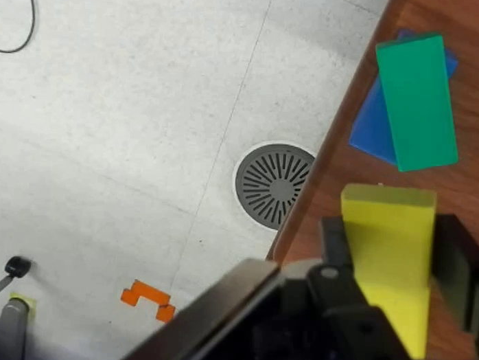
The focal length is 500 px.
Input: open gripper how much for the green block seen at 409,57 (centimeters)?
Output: 2.7 cm
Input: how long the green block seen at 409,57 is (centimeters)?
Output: 5.8 cm
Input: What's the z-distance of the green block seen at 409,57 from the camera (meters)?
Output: 0.211 m
